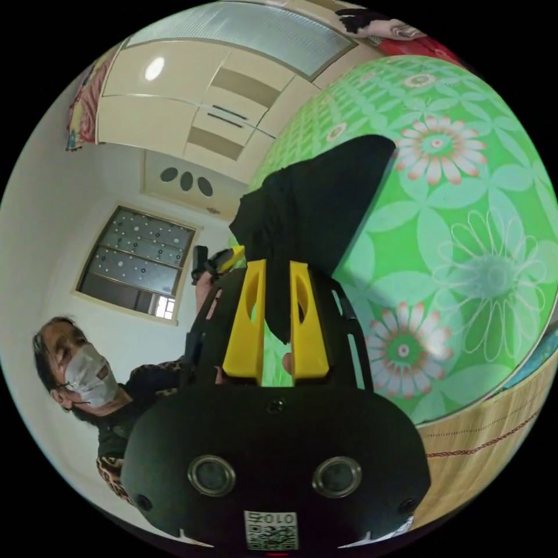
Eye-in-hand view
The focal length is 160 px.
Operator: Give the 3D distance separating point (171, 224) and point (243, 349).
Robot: 9.3 ft
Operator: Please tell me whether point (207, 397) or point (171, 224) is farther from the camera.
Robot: Point (171, 224)
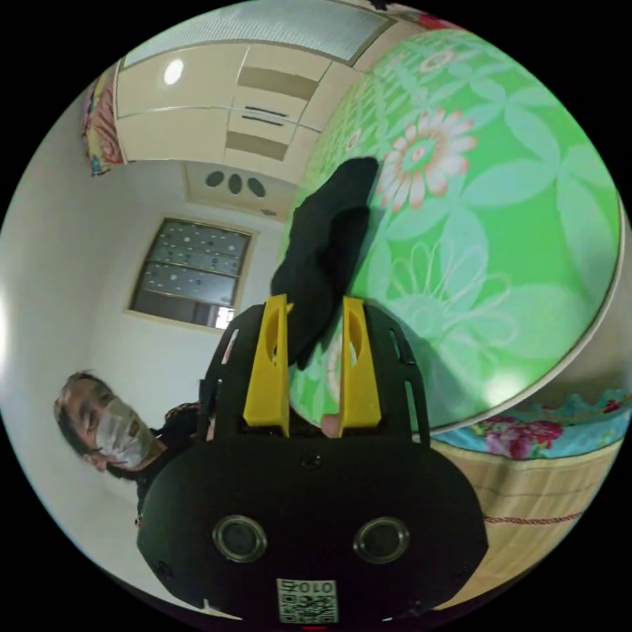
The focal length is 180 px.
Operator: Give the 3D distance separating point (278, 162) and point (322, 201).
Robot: 4.0 ft
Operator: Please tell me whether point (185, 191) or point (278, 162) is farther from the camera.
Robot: Point (185, 191)
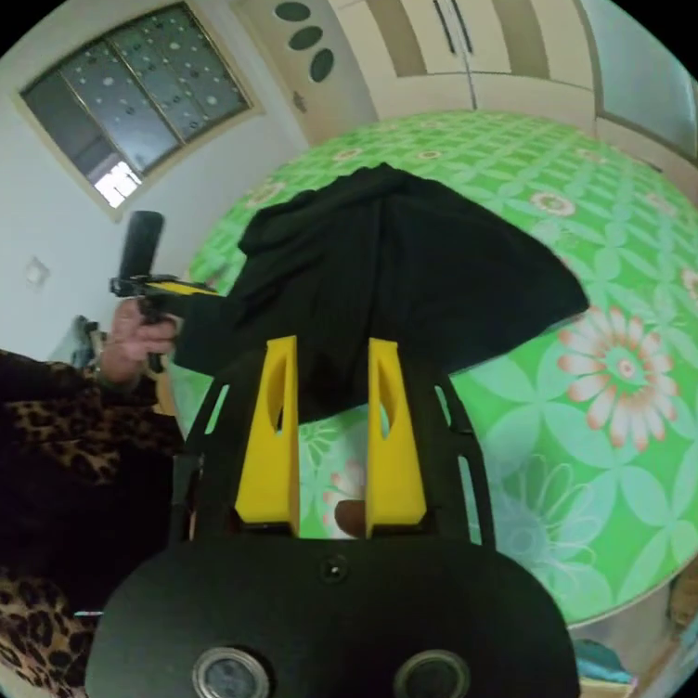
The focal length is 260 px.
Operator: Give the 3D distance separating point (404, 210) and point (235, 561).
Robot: 1.0 ft
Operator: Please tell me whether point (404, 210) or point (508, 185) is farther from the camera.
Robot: Point (508, 185)
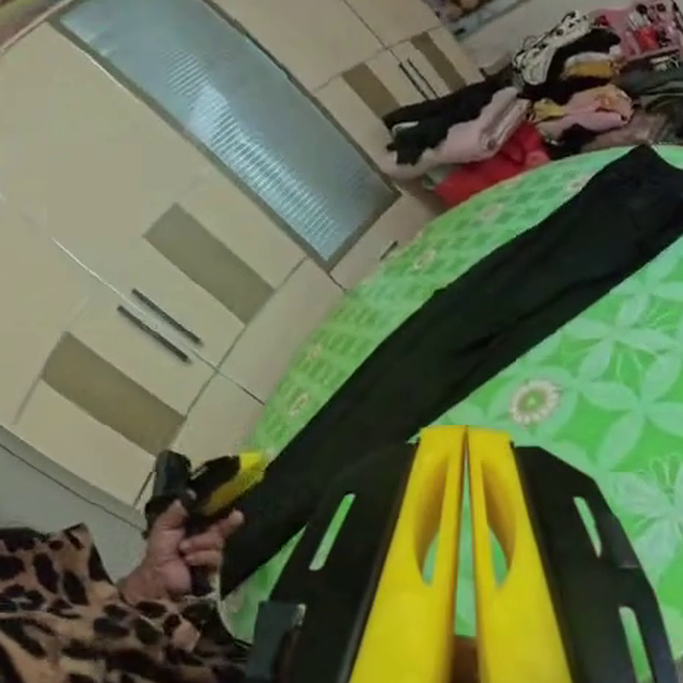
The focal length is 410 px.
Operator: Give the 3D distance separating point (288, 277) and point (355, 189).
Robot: 1.5 ft
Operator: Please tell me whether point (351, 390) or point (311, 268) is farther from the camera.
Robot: Point (311, 268)
